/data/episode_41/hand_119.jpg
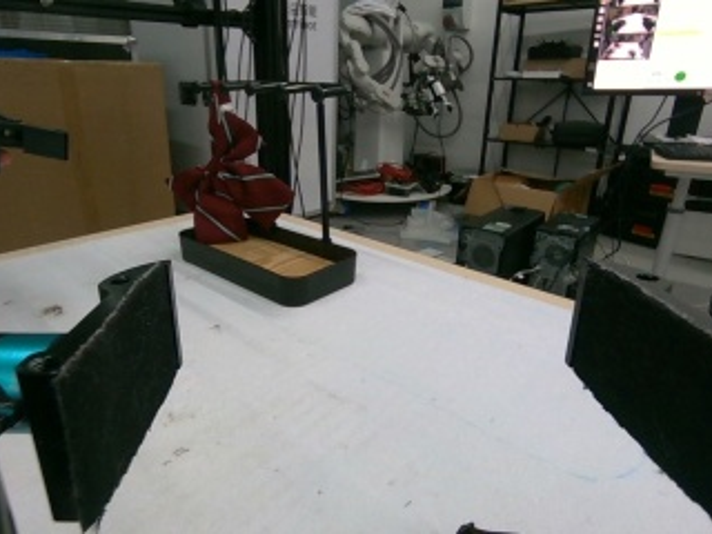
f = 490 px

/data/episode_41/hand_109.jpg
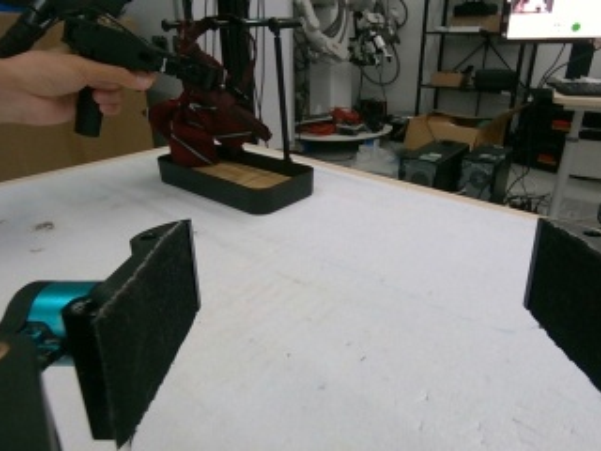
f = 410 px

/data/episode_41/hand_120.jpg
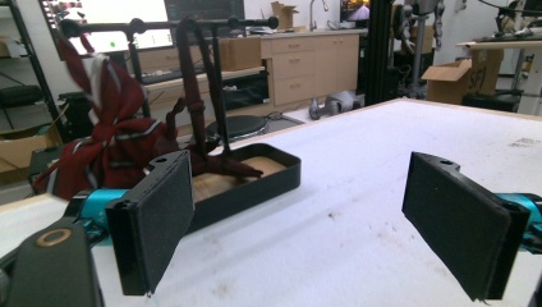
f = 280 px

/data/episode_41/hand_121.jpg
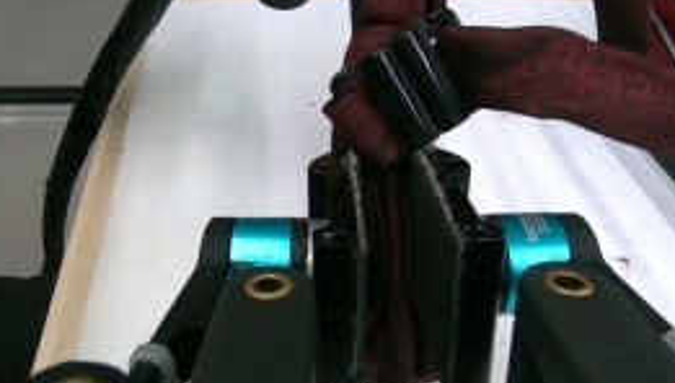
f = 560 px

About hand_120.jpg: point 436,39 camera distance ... 3.30 m
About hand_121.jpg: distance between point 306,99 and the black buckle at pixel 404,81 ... 0.28 m
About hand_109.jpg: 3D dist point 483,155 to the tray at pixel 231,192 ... 1.57 m
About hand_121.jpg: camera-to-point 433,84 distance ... 0.09 m
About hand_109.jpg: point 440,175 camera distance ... 1.63 m
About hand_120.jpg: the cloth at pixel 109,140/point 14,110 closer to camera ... The cloth at pixel 109,140
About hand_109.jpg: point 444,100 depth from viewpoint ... 3.21 m
